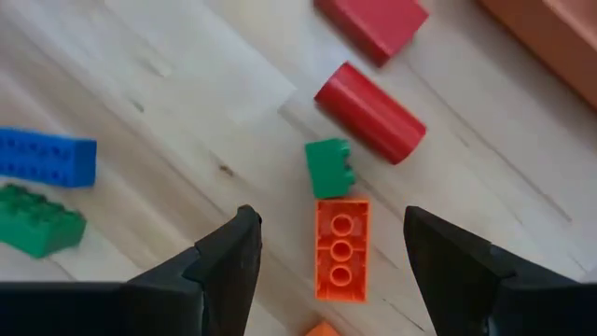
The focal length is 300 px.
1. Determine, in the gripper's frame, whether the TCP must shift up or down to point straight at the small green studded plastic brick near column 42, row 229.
down
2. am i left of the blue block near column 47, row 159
no
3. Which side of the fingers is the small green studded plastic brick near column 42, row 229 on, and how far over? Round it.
18 centimeters left
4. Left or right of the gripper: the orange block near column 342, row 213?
right
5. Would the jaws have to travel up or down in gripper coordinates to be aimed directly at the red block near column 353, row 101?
up
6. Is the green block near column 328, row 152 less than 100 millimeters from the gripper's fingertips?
yes
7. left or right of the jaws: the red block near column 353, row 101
right
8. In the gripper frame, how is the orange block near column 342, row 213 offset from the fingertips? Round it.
1 centimeter right, 3 centimeters down, 6 centimeters forward
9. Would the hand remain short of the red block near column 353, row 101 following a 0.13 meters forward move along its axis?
no
